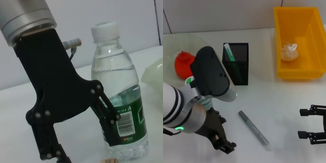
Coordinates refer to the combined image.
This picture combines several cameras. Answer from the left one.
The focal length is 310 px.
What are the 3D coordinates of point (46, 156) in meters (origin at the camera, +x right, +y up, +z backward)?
(-0.036, -0.078, -0.322)

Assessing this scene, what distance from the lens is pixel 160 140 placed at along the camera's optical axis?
427mm

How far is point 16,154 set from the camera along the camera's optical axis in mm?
487

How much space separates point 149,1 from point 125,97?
2.148ft

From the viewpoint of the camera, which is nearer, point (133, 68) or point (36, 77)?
point (36, 77)

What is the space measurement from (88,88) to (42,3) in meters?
0.096

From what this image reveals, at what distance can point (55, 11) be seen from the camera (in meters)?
0.882

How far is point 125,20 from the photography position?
0.946 m

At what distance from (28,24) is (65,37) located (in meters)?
0.608

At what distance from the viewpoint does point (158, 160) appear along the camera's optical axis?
15.02 inches

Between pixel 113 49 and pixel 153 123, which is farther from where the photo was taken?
pixel 153 123

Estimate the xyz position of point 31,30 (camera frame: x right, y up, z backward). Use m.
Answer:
(-0.047, 0.049, -0.307)

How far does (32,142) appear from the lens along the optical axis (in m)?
0.514

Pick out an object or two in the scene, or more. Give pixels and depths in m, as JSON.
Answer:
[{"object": "bottle", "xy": [119, 112], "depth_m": 0.375}]

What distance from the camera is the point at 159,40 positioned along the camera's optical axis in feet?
3.255

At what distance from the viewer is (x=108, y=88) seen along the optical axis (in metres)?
0.372

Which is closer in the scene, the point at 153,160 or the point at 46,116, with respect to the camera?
the point at 46,116

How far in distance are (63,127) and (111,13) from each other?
0.492 metres
